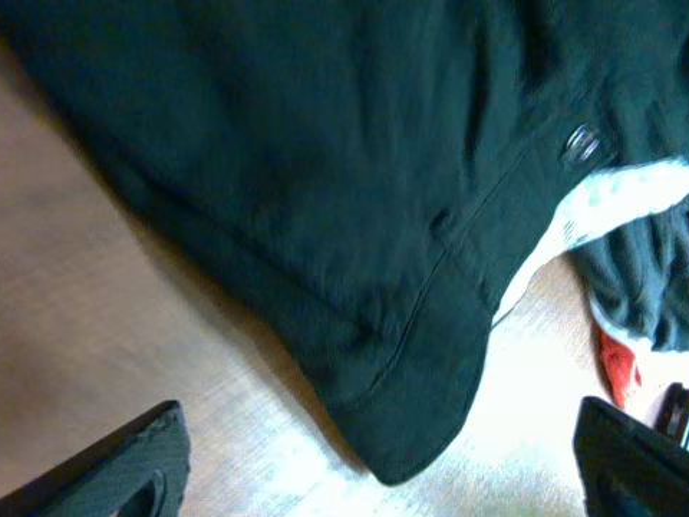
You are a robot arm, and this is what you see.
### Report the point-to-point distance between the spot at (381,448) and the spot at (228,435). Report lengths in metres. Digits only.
0.052

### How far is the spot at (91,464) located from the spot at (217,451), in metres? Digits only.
0.063

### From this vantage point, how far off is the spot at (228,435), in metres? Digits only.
0.132

